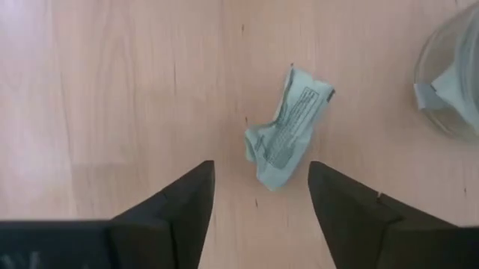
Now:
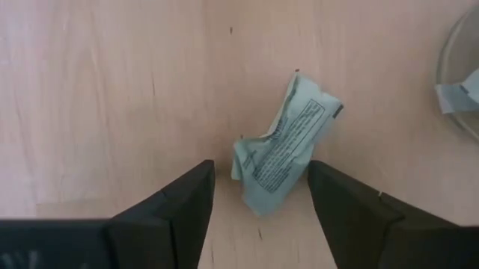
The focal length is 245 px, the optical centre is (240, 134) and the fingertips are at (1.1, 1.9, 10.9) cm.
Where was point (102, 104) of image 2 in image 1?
[131, 86]
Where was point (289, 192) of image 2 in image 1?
[295, 168]
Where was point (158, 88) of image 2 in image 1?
[178, 75]
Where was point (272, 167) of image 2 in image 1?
[279, 148]
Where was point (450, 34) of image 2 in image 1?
[428, 40]
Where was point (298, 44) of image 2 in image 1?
[298, 42]
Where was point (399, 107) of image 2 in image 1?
[382, 99]
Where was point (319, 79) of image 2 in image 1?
[314, 72]
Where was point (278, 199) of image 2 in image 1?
[286, 174]
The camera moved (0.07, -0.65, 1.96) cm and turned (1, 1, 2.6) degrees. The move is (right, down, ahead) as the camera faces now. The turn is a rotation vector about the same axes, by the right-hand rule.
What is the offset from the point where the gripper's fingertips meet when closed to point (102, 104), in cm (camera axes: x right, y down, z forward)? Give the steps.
Match in image 1: (131, 86)
Lens distortion: small
Without the rotation = (131, 86) rotated by (-1, -1, -2.6) degrees = (124, 95)
Shift in x = 124 - 102 = 22 px
Pixels from centre = 124 - 240 = -116 px
Depth = (focal length × move right - pixels from centre × move ahead) / shift = (245 × 0.07 - (-116) × 1.96) / 22 = (17.15 - (-227.36)) / 22 = 244.51 / 22 = 11.1 cm
Right of the camera = (x - centre x) × depth / focal length = (102 - 240) × 11.1 / 245 = -6.3 cm
Down from the camera = (y - centre y) × depth / focal length = (104 - 134) × 11.1 / 245 = -1.4 cm
Offset = (right, down, depth) - fingertips = (-6.3, -1.4, 11.1) - (1.1, 1.9, 10.9) = (-7.4, -3.3, 0.2) cm
Would the fingertips close on that exact spot? no
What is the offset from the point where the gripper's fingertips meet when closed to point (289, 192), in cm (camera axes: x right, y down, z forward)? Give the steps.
Match in image 1: (295, 168)
Lens distortion: small
Without the rotation = (295, 168) rotated by (-1, -1, -2.6) degrees = (292, 170)
Shift in y = 170 - 192 = -22 px
Pixels from centre = 170 - 134 = 36 px
Depth = (focal length × move down - pixels from centre × move ahead) / shift = (245 × (-0.65) - 36 × 1.96) / (-22) = (-159.25 - 70.56) / (-22) = -229.81 / (-22) = 10.4 cm
Right of the camera = (x - centre x) × depth / focal length = (289 - 240) × 10.4 / 245 = 2.1 cm
Down from the camera = (y - centre y) × depth / focal length = (192 - 134) × 10.4 / 245 = 2.5 cm
Offset = (right, down, depth) - fingertips = (2.1, 2.5, 10.4) - (1.1, 1.9, 10.9) = (1.0, 0.6, -0.5) cm
Would the fingertips close on that exact spot? yes
